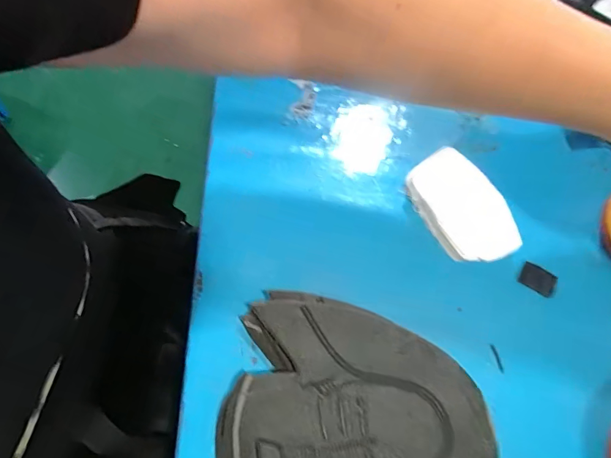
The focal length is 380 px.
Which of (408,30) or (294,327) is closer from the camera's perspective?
(408,30)

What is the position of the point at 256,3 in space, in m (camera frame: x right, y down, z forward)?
(-0.023, -0.108, 0.180)

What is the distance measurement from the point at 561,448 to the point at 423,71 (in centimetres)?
28.0

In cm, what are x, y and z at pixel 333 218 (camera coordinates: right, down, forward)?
(2.5, -0.9, 33.2)

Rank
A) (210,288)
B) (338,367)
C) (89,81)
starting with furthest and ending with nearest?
(89,81), (210,288), (338,367)

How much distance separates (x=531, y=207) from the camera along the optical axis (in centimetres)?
33.2

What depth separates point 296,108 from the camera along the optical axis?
35.4 cm

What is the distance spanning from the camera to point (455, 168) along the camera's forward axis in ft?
1.025

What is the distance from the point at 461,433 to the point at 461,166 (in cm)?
19.9

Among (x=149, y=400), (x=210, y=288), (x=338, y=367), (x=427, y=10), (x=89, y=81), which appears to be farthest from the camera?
(x=89, y=81)

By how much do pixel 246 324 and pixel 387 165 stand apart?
0.191 m

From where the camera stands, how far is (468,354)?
0.972 feet

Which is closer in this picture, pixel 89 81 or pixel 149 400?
pixel 149 400

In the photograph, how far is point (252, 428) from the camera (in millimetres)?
244

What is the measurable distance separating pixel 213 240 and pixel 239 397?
122 millimetres

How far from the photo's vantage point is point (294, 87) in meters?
0.360

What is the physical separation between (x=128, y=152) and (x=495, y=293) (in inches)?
20.80

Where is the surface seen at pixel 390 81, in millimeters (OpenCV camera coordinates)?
(48, -82, 210)

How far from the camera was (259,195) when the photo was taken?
0.330 m

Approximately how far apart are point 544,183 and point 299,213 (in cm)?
22.3

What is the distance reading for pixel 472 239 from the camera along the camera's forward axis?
0.300 meters

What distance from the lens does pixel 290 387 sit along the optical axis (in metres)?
0.251
